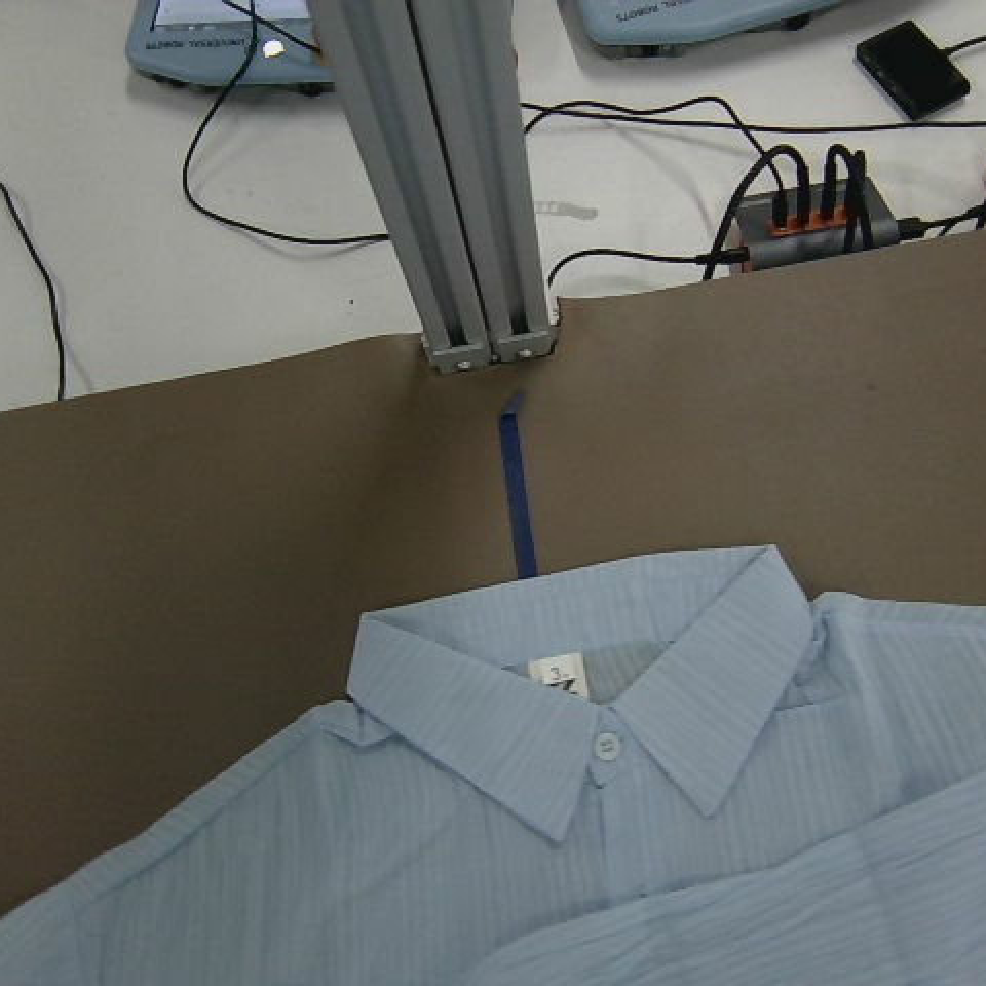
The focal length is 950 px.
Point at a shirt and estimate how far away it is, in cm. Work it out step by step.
Position in the image: (450, 812)
Edge pixels: (474, 592), (589, 913)
Span in pixels = sqrt((589 - 474)^2 + (913 - 592)^2) = 341 px
Real span ≈ 15.6 cm
Depth = focal length * real span / span in pixels = 950 * 15.6 / 341 = 43.5 cm
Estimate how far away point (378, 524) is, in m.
0.491
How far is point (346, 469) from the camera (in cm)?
50.2
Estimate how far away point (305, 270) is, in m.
0.673
